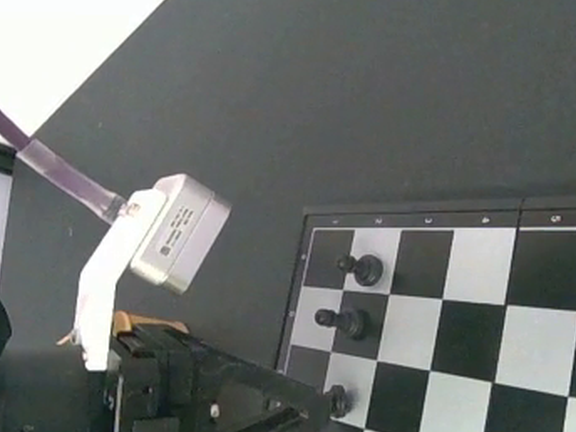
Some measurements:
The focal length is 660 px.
Does the spot at pixel (496,340) lie beyond 60 centimetres of the camera? (Y/N) N
Does the spot at pixel (195,206) lie beyond 12 centimetres of the camera? (Y/N) Y
Does the spot at pixel (148,109) lie beyond 200 centimetres of the camera? (Y/N) N
Does the spot at pixel (148,407) lie beyond 10 centimetres of the camera? (Y/N) Y
Does the spot at pixel (342,158) lie beyond 60 centimetres of the camera? (Y/N) N
Does the spot at pixel (169,144) lie beyond 70 centimetres of the camera? (Y/N) N
Give me the range from the camera to the spot at pixel (195,148). I need it in cm. 52.2 centimetres
